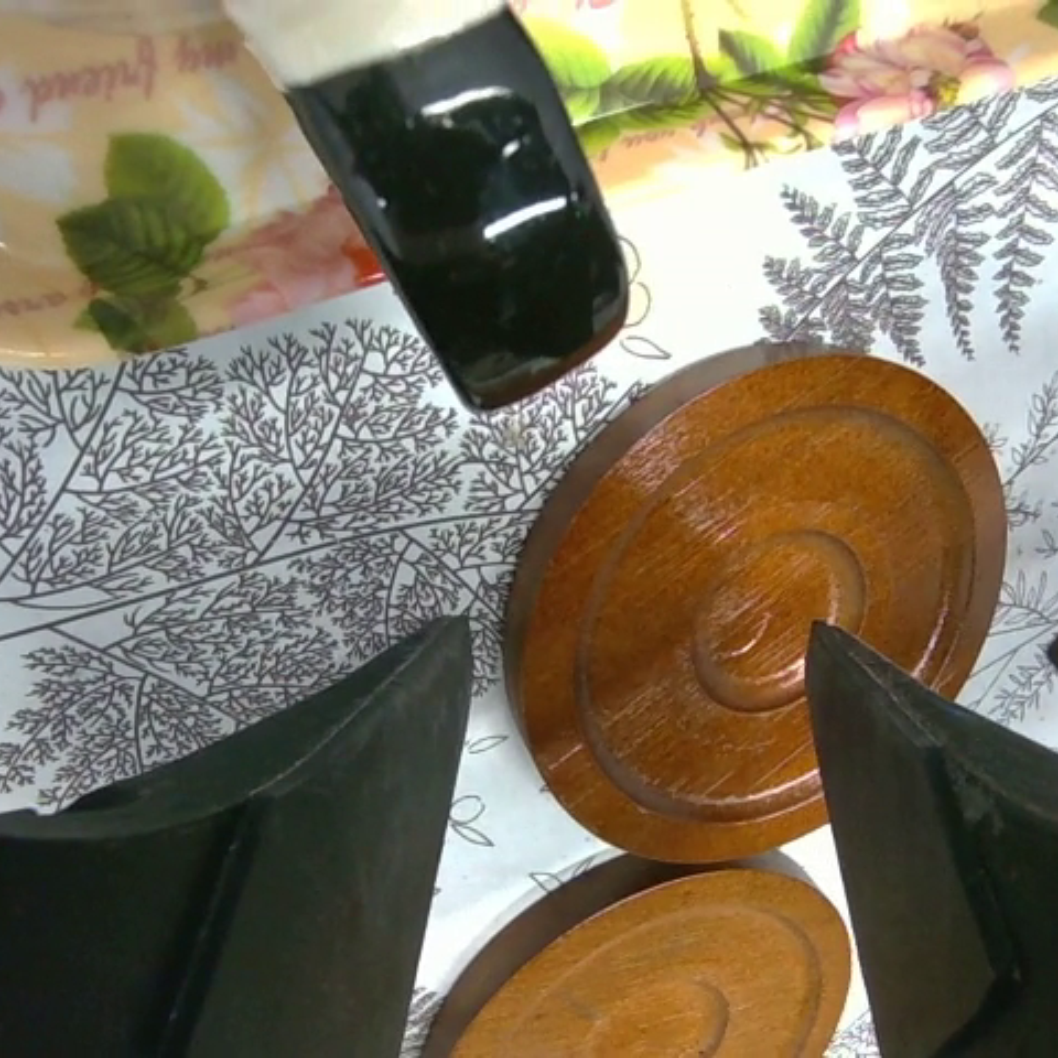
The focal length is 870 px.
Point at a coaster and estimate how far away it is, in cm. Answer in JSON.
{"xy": [787, 486], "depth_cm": 16.0}
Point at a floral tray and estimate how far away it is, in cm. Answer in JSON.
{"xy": [98, 142], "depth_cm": 10.5}
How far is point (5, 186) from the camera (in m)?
0.103
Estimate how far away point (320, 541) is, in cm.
13.7
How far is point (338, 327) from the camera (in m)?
0.127
